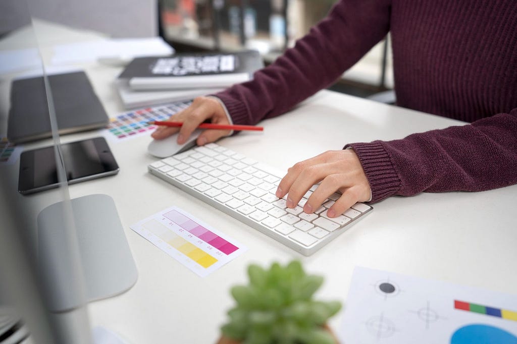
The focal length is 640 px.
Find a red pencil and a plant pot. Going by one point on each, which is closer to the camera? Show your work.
Red pencil: pixel (208, 126), depth ≈ 86.6 cm
Plant pot: pixel (234, 341), depth ≈ 46.5 cm
Comparison: 46.5 < 86.6
Closer: plant pot
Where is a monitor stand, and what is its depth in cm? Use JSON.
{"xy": [90, 248], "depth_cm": 65.2}
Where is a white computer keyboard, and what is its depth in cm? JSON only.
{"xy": [254, 195], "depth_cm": 72.3}
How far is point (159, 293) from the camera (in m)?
0.609
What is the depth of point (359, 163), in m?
0.723
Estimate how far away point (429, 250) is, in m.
0.642
